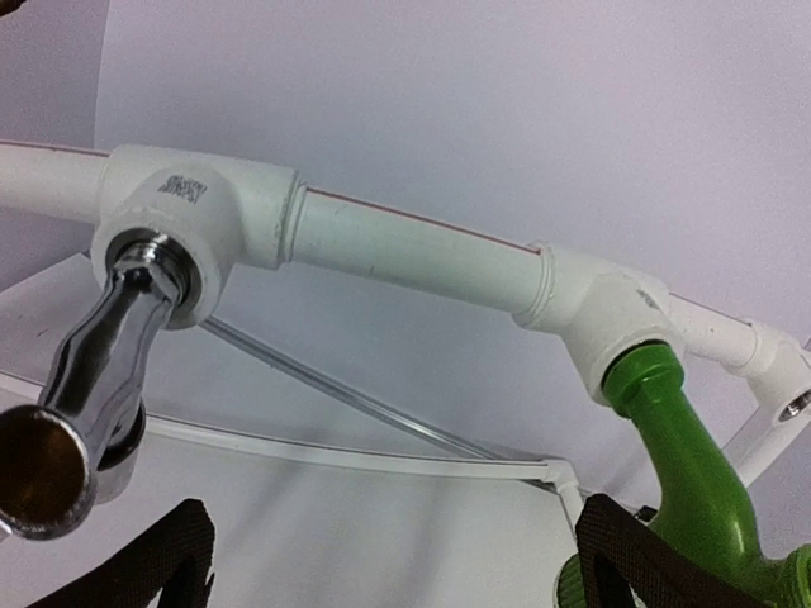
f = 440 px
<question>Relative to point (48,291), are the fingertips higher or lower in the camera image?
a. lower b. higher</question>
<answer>a</answer>
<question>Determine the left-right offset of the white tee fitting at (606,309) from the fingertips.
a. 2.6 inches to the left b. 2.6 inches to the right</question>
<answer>b</answer>
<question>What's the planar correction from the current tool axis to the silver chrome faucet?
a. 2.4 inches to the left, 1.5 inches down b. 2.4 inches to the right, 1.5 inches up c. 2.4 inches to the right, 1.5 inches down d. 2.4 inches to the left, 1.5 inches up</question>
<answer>d</answer>
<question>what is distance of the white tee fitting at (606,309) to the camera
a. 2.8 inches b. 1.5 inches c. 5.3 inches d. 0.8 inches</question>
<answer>c</answer>
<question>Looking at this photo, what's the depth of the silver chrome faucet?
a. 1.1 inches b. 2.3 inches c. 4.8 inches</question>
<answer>b</answer>
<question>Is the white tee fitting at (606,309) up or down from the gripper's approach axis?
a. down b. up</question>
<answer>b</answer>
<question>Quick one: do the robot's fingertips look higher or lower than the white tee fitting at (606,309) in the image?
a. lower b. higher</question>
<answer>a</answer>
